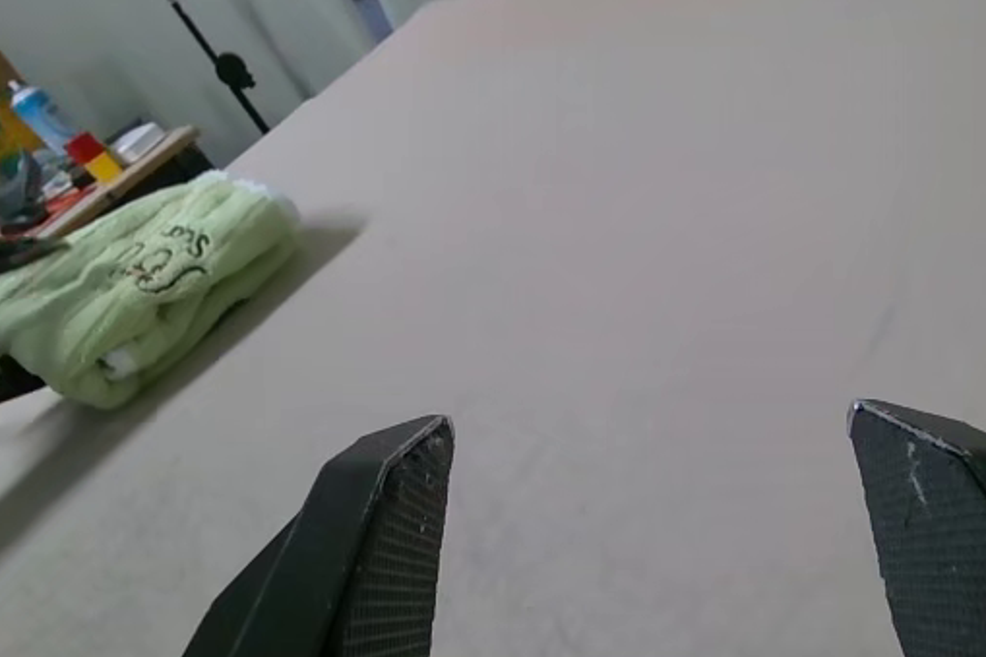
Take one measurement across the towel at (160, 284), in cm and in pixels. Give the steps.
Physical span ~ 15.5 cm
Edges: (19, 363), (293, 210)
Span in pixels = sqrt((293 - 19)**2 + (363 - 210)**2) = 314 px
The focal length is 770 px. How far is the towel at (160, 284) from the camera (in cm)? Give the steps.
Distance = focal length * physical span / span in pixels = 770 * 15.5 / 314 = 38.0 cm
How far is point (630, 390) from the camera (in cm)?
23.1
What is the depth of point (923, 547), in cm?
8.4
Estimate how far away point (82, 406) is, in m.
0.425
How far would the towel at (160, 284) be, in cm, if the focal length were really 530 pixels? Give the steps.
Distance = focal length * physical span / span in pixels = 530 * 15.5 / 314 = 26.2 cm
